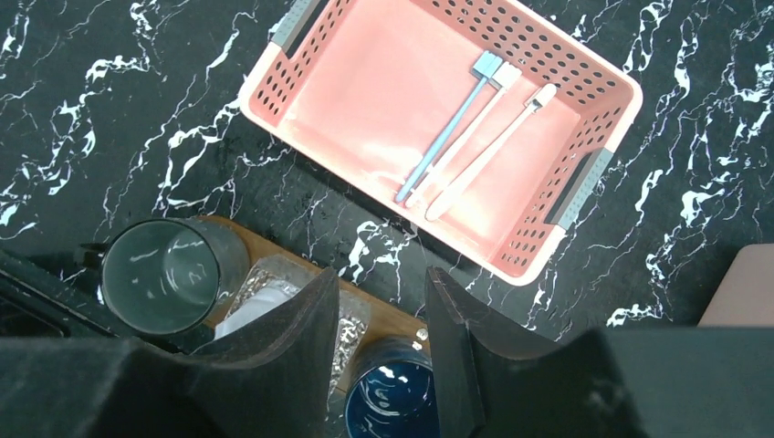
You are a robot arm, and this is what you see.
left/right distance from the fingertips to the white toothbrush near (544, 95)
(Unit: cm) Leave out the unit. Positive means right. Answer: +16.9
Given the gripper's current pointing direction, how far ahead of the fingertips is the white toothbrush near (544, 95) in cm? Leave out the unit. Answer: 26.9
